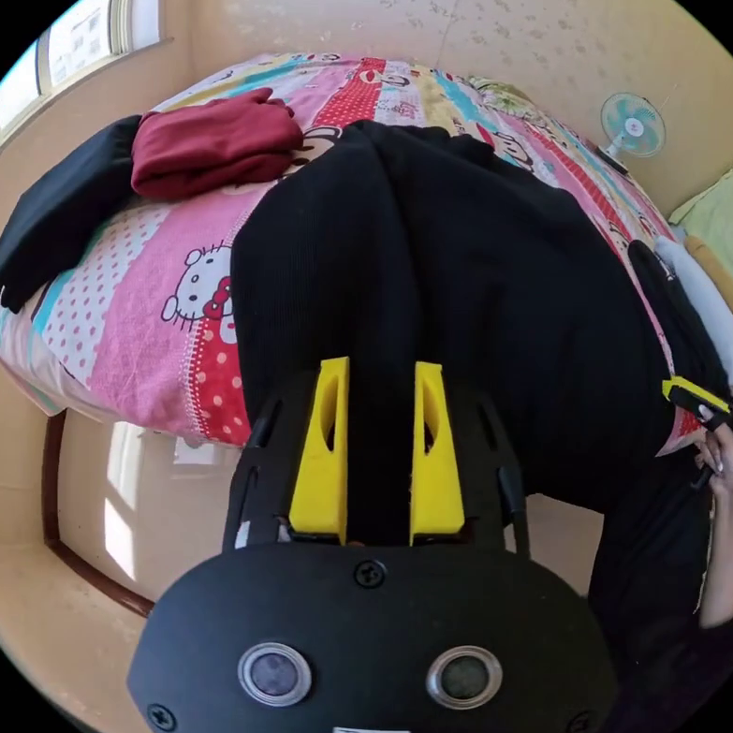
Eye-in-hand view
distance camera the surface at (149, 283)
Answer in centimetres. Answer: 19.9 cm
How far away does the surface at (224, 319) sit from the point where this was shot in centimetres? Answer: 19.2 cm
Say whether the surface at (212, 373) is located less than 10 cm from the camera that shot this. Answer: no
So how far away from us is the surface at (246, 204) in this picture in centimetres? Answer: 25.7 cm
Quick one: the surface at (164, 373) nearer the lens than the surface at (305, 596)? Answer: no
